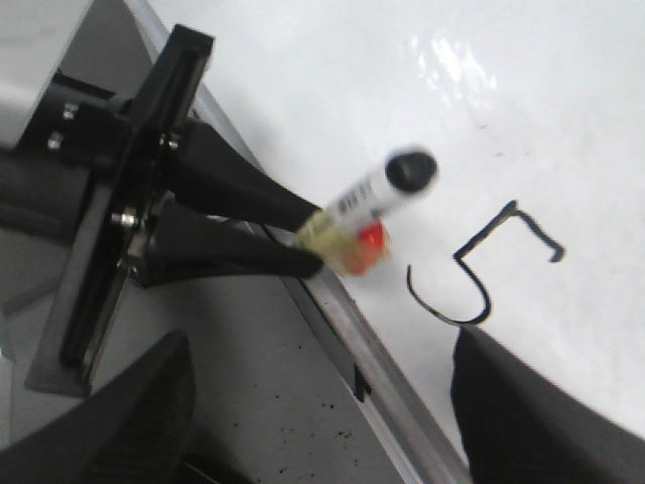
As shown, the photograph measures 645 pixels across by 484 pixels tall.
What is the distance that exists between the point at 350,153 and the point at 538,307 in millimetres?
130

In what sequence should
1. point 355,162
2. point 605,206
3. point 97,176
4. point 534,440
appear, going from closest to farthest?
point 534,440 < point 97,176 < point 605,206 < point 355,162

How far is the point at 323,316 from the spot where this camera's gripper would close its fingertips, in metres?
0.180

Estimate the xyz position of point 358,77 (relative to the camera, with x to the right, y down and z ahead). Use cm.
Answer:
(1.8, -8.7, 28.0)

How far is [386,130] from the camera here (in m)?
0.266

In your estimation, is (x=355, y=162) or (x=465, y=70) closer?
(x=465, y=70)

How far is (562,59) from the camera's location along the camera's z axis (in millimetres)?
206

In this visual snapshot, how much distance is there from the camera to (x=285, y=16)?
1.052 ft

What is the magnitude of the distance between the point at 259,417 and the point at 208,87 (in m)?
0.841

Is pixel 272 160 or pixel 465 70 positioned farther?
pixel 272 160

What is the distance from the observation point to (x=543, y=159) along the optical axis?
0.212 m

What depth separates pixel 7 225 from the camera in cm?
17.7

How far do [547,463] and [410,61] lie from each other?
8.82 inches

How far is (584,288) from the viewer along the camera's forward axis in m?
0.202

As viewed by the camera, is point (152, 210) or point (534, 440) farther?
point (152, 210)

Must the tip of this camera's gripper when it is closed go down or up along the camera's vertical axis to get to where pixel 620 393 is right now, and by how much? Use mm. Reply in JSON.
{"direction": "down", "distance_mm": 31}

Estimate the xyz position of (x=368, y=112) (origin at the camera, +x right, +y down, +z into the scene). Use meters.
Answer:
(0.023, -0.066, 0.275)

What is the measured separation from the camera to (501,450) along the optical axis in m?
0.084

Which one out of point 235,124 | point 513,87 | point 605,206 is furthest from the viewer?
point 235,124

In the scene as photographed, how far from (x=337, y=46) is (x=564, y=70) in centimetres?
13.2

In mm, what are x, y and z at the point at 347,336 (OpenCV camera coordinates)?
(12, 59, 277)

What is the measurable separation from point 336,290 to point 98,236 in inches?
5.89

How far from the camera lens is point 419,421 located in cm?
24.9

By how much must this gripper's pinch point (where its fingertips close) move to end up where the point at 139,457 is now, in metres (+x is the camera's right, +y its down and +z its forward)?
(-0.030, 0.003, -0.040)

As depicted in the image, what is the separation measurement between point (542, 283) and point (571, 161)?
0.052 m

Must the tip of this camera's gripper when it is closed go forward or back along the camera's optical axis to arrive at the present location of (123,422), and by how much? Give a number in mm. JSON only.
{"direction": "back", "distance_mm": 43}

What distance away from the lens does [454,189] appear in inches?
9.45
